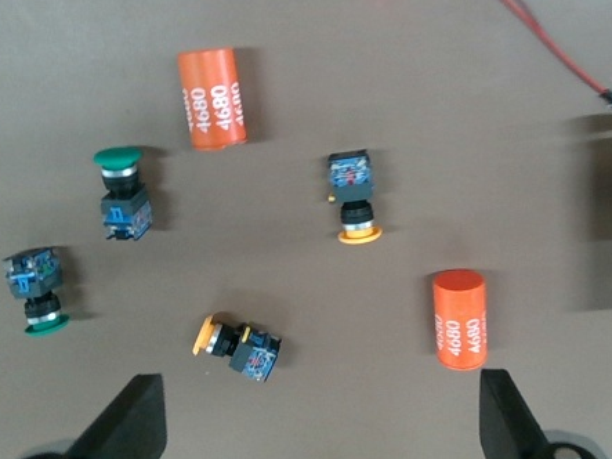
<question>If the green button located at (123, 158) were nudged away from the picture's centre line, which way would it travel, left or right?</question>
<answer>left</answer>
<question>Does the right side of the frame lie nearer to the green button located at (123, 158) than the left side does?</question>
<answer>no</answer>
